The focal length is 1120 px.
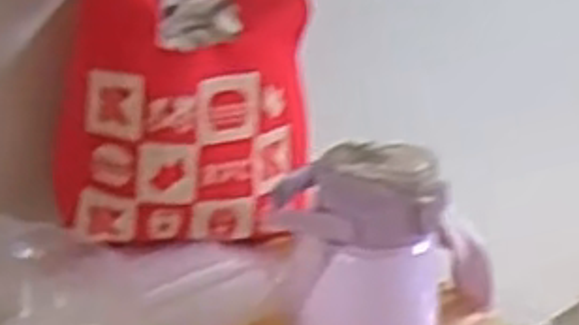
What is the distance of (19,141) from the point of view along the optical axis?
93.2cm

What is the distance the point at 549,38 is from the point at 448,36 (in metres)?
0.182

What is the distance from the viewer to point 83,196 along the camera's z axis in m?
0.915

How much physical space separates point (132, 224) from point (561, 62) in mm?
1349

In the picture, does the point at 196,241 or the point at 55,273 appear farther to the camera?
the point at 196,241

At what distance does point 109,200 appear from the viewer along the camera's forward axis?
35.89 inches

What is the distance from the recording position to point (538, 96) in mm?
2110

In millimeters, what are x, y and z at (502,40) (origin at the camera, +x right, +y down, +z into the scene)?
(392, -225, 2106)

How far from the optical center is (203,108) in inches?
35.28

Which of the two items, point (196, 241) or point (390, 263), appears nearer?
point (390, 263)

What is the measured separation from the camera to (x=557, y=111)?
6.925 ft

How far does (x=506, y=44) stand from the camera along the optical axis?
83.11 inches

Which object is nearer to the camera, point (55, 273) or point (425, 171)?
point (425, 171)

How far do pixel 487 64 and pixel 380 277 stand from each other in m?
1.375

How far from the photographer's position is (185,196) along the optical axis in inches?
35.85

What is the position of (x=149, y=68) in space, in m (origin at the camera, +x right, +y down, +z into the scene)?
(-0.111, -0.074, 0.884)

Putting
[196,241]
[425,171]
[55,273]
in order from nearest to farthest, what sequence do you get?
[425,171], [55,273], [196,241]

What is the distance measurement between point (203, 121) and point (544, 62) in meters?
1.325

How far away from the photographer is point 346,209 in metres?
0.772

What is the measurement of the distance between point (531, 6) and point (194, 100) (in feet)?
4.350

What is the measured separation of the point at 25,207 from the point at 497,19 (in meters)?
1.349

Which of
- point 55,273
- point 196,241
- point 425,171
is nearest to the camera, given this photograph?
point 425,171

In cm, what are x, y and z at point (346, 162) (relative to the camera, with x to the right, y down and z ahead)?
(4.0, 0.0, 79.3)
